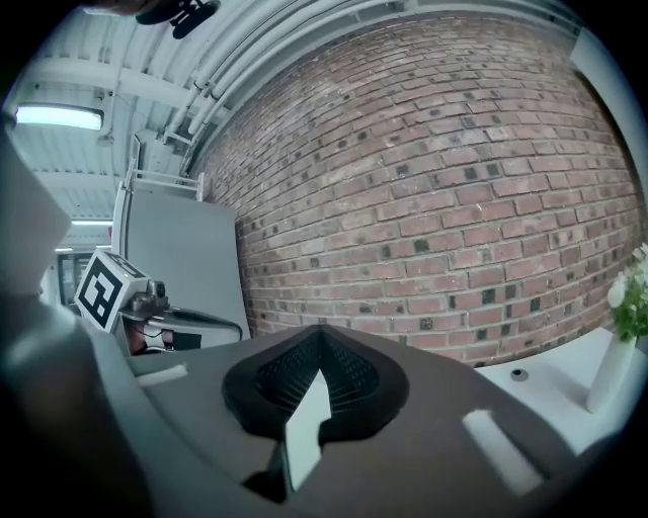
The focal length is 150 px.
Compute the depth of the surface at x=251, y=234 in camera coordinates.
Maybe 69.8 cm.

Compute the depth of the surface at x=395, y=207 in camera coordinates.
Maybe 38.1 cm.

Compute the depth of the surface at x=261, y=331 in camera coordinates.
Maybe 68.3 cm.

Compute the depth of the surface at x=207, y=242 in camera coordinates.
Maybe 61.7 cm.

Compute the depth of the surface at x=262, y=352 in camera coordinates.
Maybe 6.1 cm.

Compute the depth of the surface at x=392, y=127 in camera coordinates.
Maybe 36.5 cm.

